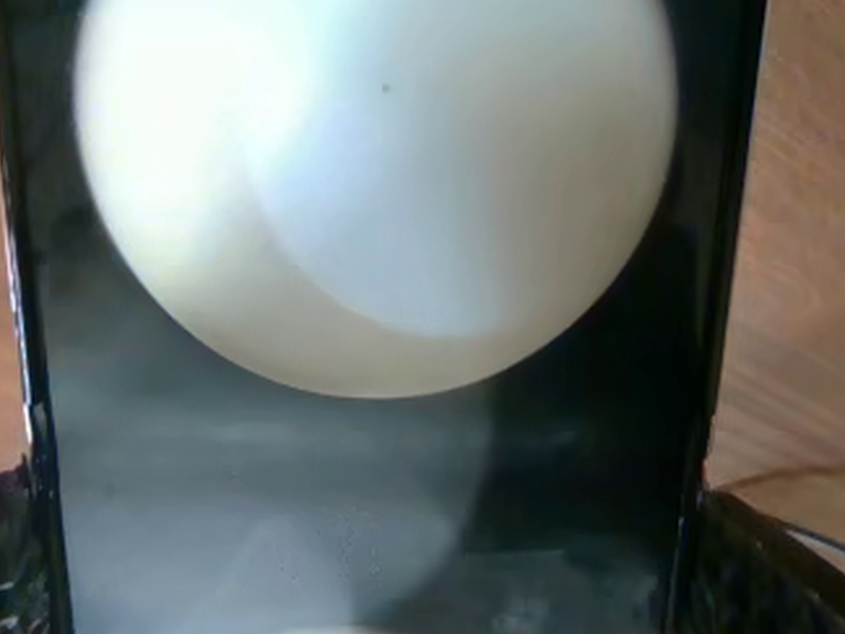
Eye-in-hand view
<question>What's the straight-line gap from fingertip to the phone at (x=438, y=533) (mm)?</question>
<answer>11 mm</answer>
